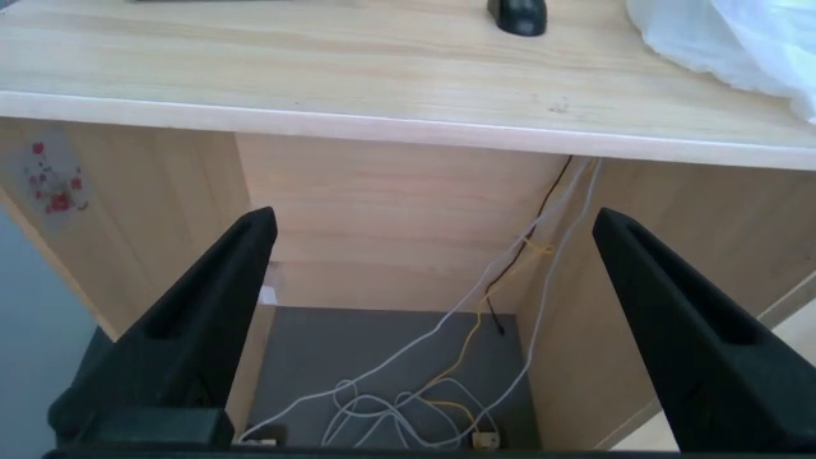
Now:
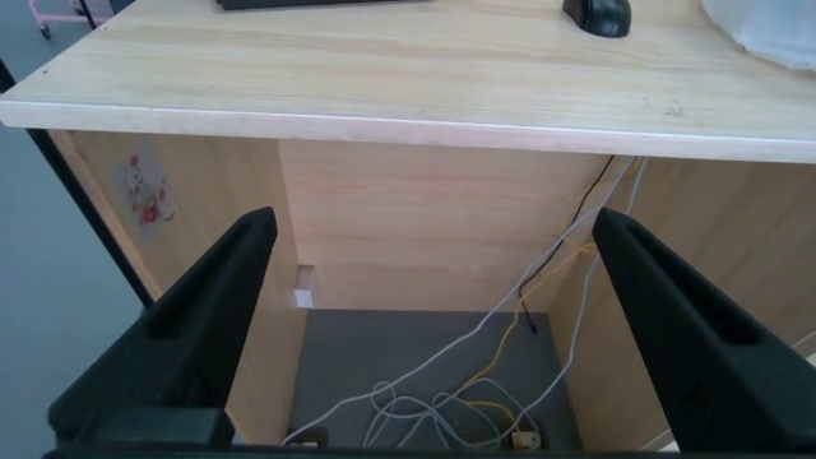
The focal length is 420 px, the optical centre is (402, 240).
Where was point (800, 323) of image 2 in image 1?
hidden
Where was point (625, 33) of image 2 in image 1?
[541, 32]
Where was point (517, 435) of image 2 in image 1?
[476, 435]
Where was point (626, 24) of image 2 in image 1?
[542, 24]
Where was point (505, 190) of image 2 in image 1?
[465, 190]
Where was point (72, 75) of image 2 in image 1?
out of view
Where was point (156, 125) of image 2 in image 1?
[30, 111]
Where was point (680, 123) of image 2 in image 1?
[564, 119]
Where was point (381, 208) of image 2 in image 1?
[342, 205]
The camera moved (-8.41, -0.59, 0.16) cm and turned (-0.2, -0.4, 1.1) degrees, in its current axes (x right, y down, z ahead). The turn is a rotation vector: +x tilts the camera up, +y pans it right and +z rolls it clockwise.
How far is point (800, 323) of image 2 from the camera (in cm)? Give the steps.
In image 1: hidden, so can't triangulate
Estimated depth ≈ 53.4 cm
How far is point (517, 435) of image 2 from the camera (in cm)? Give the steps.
In image 1: (476, 435)
Lens distortion: small
Corrected for the turn = (476, 435) rotated by (0.2, 0.4, -1.1) degrees = (483, 432)
Parallax in x = 483 − 517 = -34 px
Pixels from centre = 483 − 402 = 81 px
Depth = (focal length × move right − pixels from centre × move ahead) ÷ parallax = (420 × (-8.41) − 81 × 0.16) ÷ (-34) = (-3532.2 − 12.96) ÷ (-34) = -3545.16 ÷ (-34) = 104.3 cm
